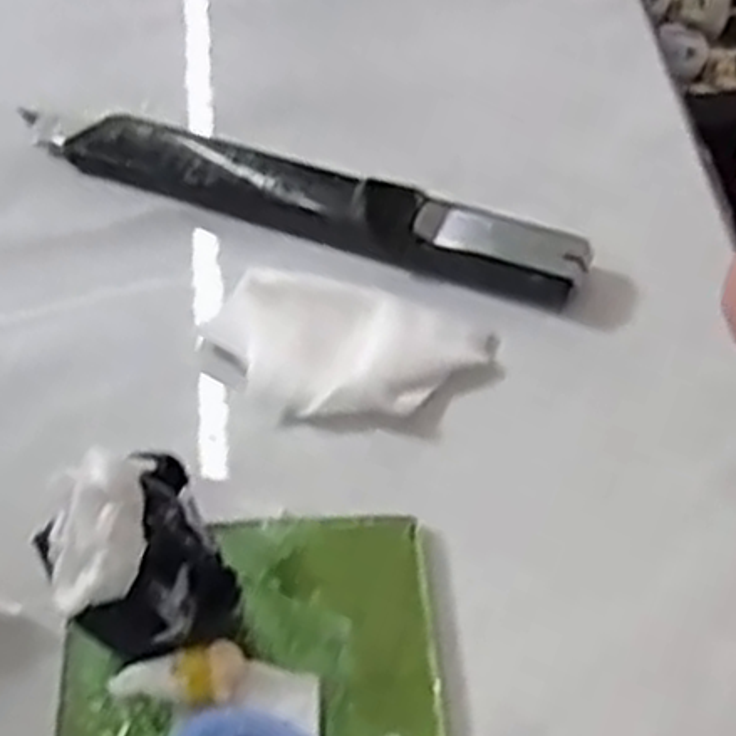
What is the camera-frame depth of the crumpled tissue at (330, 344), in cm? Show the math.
Edges: (222, 303), (493, 365)
Actual size parallel to the image plane ≈ 5.6 cm
Size in pixels = √((493 - 222)² + (365 - 303)²) = 278 px
Focal length ≈ 1220 px
Distance from the camera = focal length · actual size / size in pixels = 1220 · 5.6 / 278 = 24.6 cm
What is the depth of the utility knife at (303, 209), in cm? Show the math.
Edges: (17, 111), (581, 281)
Actual size parallel to the image plane ≈ 13.0 cm
Size in pixels = √((581 - 17)² + (281 - 111)²) = 589 px
Distance from the camera = focal length · actual size / size in pixels = 1220 · 13.0 / 589 = 26.9 cm
